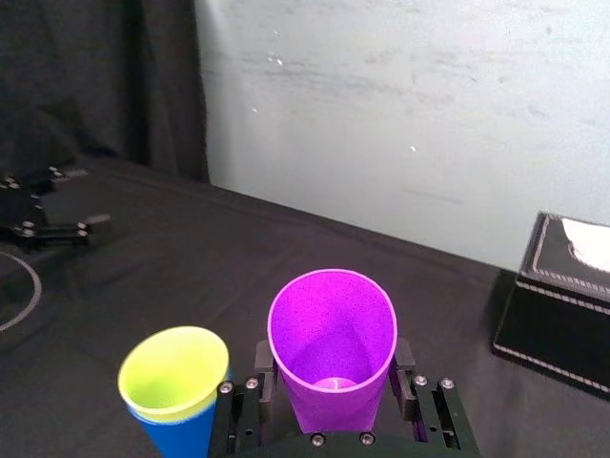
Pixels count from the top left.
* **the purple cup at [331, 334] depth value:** 0.195 meters
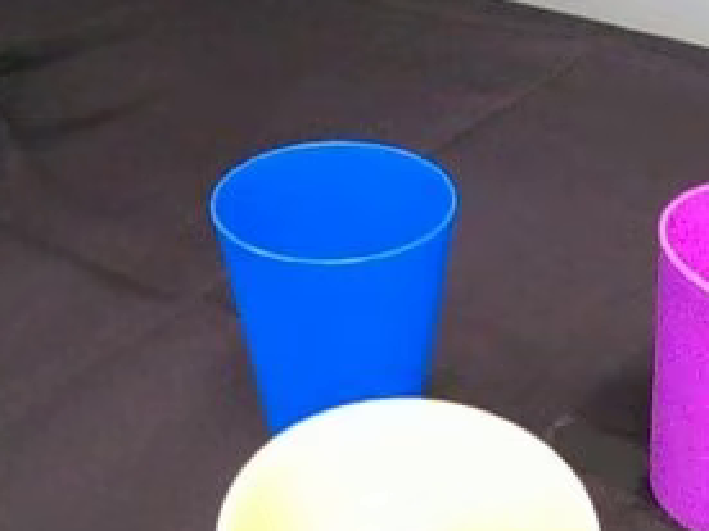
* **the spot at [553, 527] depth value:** 0.177 meters
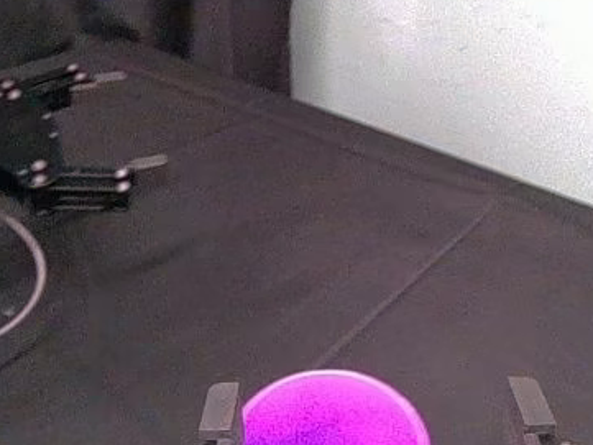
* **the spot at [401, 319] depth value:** 0.405 meters
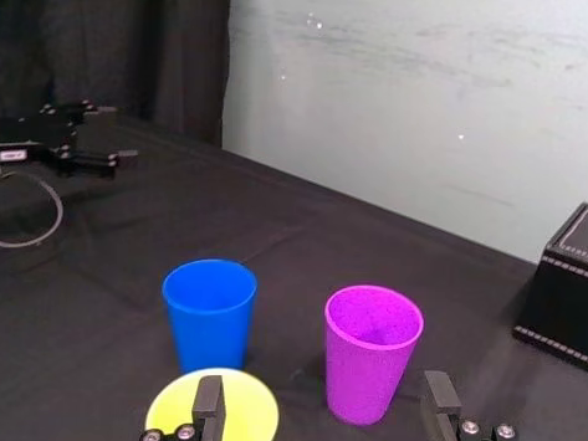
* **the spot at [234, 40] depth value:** 1.093 meters
